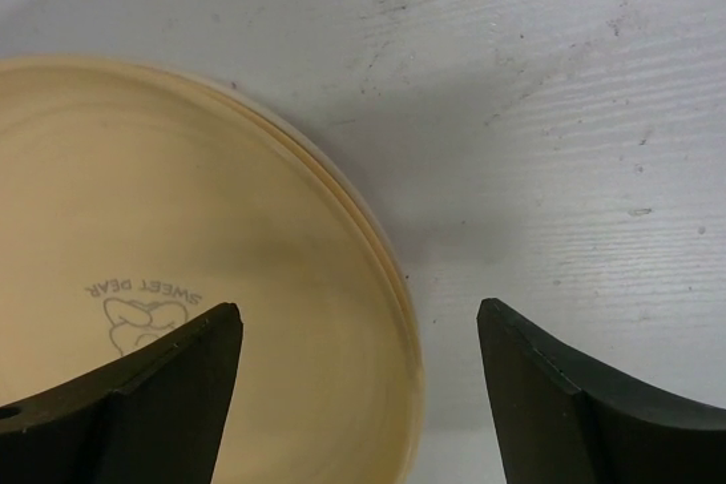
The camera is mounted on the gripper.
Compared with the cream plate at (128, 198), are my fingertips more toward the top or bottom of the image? bottom
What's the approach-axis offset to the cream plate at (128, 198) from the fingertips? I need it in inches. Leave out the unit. 1.8
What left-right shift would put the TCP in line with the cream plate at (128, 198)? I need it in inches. 3.2 left
